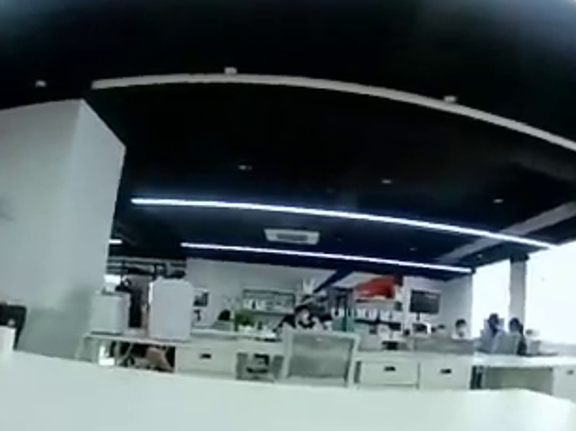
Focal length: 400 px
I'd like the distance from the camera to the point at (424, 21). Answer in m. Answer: 2.241m.
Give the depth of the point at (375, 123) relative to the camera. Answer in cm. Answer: 343.3cm.
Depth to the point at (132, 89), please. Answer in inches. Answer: 121.6in.
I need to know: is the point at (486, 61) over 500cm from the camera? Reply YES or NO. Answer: NO.
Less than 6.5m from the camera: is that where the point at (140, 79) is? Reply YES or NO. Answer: YES.
